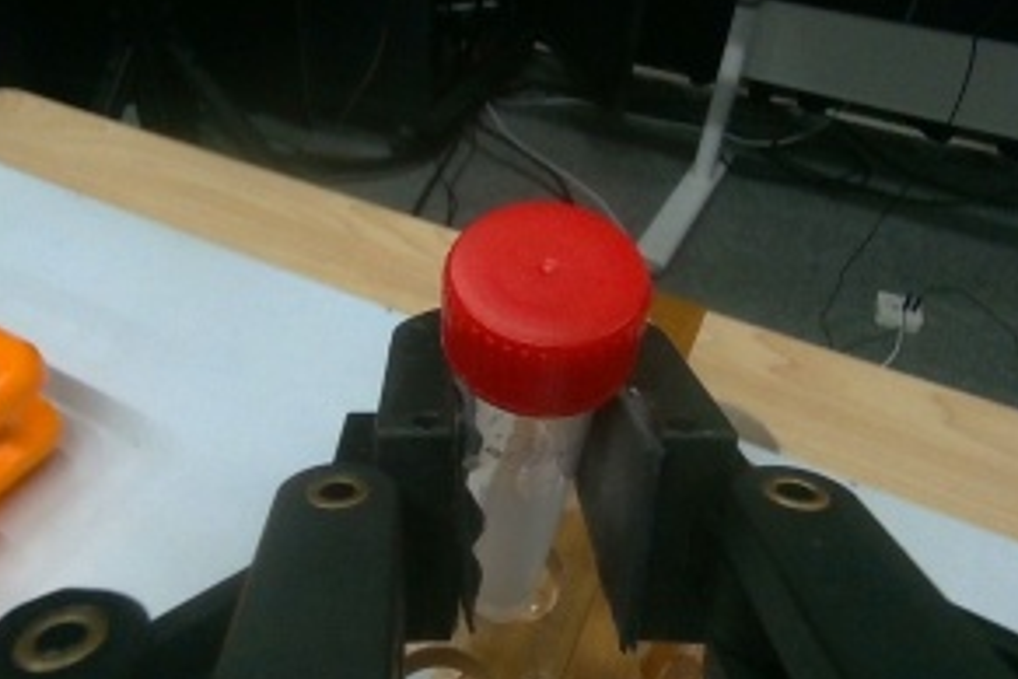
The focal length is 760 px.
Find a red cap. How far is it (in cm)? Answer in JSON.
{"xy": [547, 292], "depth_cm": 7.3}
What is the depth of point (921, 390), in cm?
34.6
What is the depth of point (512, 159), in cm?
172.2
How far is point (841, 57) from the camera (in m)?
1.39
